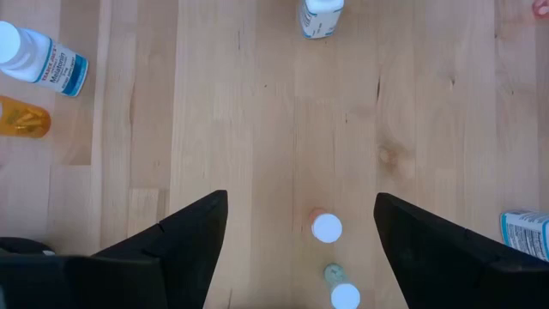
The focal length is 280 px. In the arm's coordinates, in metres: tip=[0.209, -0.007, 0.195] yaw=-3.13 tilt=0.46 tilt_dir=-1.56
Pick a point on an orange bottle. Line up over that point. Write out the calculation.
Orange bottle: pixel (26, 120)
Going straight down, the gripper lands at: (287, 193)
Gap right in the image ≈ -0.279 m
Gap up in the image ≈ 0.079 m
Image right, in the arm's axes = (cos(yaw), sin(yaw)) = (cos(-3.13), sin(-3.13)) = (-1.000, -0.012)
Image up, in the arm's axes = (-sin(yaw), cos(yaw)) = (0.012, -1.000)
Move = gap right * image right + gap up * image up = -0.279 * (-1.000, -0.012) + 0.079 * (0.012, -1.000) = (0.280, -0.076) m
Target = tip + move = (0.209, -0.007) + (0.280, -0.076) = (0.489, -0.083) m
Distance to move = sqrt(0.280^2 + (-0.076)^2) = 0.290 m
Lined up to begin with (within 0.02 m)? 0.290 >= 0.02, so no
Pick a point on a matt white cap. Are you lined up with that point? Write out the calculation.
Matt white cap: pixel (327, 227)
Going straight down, the gripper lands at: (287, 193)
Gap right in the image ≈ 0.034 m
Gap up in the image ≈ -0.029 m
Image right, in the arm's axes = (cos(yaw), sin(yaw)) = (cos(-3.13), sin(-3.13)) = (-1.000, -0.012)
Image up, in the arm's axes = (-sin(yaw), cos(yaw)) = (0.012, -1.000)
Move = gap right * image right + gap up * image up = 0.034 * (-1.000, -0.012) + (-0.029) * (0.012, -1.000) = (-0.034, 0.029) m
Target = tip + move = (0.209, -0.007) + (-0.034, 0.029) = (0.175, 0.022) m
Distance to move = sqrt((-0.034)^2 + 0.029^2) = 0.045 m
Lined up (within 0.02 m)? 0.045 >= 0.02, so no
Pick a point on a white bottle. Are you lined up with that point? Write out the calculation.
White bottle: pixel (39, 61)
Going straight down, the gripper lands at: (287, 193)
Gap right in the image ≈ -0.239 m
Gap up in the image ≈ 0.129 m
Image right, in the arm's axes = (cos(yaw), sin(yaw)) = (cos(-3.13), sin(-3.13)) = (-1.000, -0.012)
Image up, in the arm's axes = (-sin(yaw), cos(yaw)) = (0.012, -1.000)
Move = gap right * image right + gap up * image up = -0.239 * (-1.000, -0.012) + 0.129 * (0.012, -1.000) = (0.241, -0.126) m
Target = tip + move = (0.209, -0.007) + (0.241, -0.126) = (0.450, -0.133) m
Distance to move = sqrt(0.241^2 + (-0.126)^2) = 0.272 m
Lined up (within 0.02 m)? 0.272 >= 0.02, so no
